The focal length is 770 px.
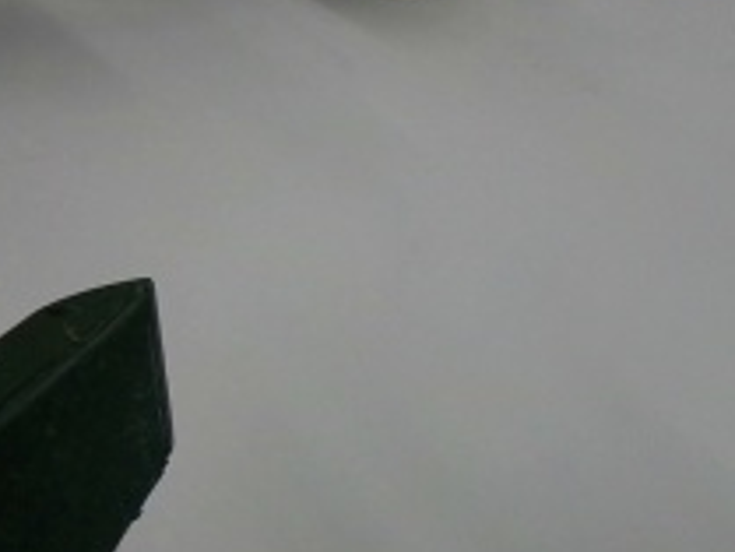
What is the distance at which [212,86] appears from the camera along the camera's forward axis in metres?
0.317

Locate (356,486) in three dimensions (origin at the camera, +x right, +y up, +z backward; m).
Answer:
(-0.002, -0.052, -0.191)

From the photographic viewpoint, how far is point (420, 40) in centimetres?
34.4

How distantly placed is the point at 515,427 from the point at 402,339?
0.140 feet

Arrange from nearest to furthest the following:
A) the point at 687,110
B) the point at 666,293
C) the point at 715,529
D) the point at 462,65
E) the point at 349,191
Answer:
the point at 715,529, the point at 666,293, the point at 349,191, the point at 687,110, the point at 462,65

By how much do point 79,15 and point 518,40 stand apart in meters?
0.198

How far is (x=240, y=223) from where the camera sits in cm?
26.0

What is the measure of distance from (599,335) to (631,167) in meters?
0.087

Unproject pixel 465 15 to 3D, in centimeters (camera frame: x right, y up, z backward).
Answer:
(4.8, 12.4, -36.0)

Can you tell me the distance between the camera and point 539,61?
33.1 centimetres

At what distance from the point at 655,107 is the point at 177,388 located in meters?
0.218

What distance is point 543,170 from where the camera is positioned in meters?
0.276

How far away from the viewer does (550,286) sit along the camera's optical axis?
0.774 feet

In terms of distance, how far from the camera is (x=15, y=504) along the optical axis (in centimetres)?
6.7

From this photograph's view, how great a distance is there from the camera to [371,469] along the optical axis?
0.194 m

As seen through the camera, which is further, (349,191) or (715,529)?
(349,191)

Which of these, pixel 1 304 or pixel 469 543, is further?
pixel 1 304

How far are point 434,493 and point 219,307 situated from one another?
87 millimetres

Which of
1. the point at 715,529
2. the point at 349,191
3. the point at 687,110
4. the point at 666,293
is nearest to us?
the point at 715,529

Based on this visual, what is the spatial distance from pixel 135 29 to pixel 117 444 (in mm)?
306

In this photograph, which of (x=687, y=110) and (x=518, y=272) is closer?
(x=518, y=272)

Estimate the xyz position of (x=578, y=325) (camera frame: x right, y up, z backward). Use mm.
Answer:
(64, -15, -225)

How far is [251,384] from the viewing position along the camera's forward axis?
8.42 inches
